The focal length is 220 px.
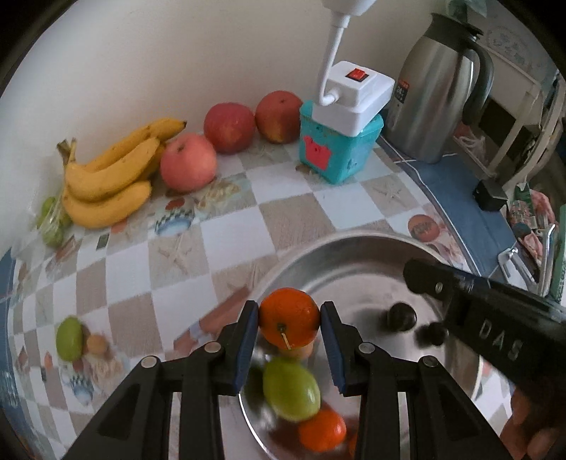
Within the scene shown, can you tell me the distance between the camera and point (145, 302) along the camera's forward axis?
17.7 cm

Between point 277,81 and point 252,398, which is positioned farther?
point 277,81

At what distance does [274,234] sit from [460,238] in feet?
0.81

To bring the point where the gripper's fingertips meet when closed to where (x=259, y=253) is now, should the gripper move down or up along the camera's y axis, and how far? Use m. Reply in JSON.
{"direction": "up", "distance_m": 0.031}

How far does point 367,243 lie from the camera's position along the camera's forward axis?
186 millimetres

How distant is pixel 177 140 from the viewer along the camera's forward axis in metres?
0.21

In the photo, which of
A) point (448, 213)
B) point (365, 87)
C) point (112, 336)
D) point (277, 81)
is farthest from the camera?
point (277, 81)

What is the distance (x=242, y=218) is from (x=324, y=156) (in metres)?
0.12

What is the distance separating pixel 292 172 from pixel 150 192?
0.590 ft

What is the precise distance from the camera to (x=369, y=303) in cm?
18.6

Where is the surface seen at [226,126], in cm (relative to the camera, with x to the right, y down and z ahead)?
(-7.6, -15.6, 23.7)

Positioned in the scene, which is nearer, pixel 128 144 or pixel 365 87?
pixel 365 87

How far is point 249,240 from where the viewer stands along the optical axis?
0.694 ft

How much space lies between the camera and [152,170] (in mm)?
231

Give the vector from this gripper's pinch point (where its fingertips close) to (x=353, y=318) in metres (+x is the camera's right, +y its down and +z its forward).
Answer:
(0.060, 0.027, 0.049)

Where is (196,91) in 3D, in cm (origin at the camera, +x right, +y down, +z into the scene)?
(-13.7, -23.8, 24.4)

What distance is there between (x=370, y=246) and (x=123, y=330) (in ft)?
0.84

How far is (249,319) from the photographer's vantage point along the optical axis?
9.6 cm

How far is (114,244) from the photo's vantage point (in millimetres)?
205

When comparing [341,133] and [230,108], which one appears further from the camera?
[230,108]

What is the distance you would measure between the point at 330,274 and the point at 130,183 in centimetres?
25.3

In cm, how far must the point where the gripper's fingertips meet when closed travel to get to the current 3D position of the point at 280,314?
2.6

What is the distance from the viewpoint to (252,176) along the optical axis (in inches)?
10.03

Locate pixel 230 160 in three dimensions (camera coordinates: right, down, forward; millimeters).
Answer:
(-77, -120, 271)

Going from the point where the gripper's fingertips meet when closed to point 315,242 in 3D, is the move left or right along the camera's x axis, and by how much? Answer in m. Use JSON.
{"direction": "right", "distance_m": 0.024}

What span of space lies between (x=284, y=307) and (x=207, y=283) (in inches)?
4.36

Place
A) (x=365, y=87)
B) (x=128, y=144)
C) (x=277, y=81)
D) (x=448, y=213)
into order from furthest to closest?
(x=277, y=81) > (x=448, y=213) > (x=128, y=144) > (x=365, y=87)
